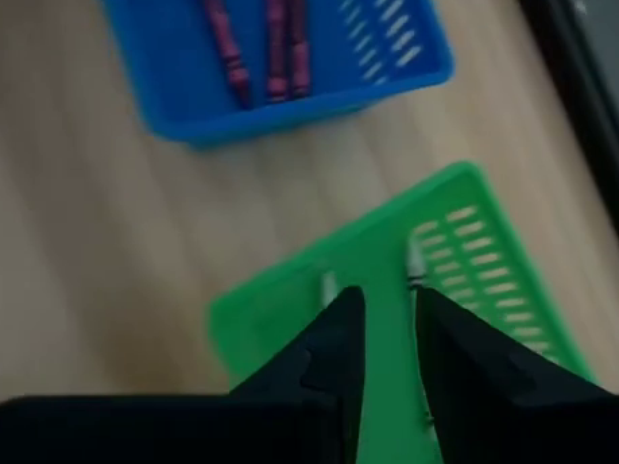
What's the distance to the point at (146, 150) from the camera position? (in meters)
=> Somewhere near 0.188 meters.
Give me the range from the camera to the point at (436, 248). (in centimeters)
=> Roughly 19.7 centimeters from the viewpoint.
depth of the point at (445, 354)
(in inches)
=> 3.2 inches, roughly.
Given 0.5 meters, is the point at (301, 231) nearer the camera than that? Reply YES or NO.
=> YES
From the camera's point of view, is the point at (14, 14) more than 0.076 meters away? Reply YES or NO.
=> YES
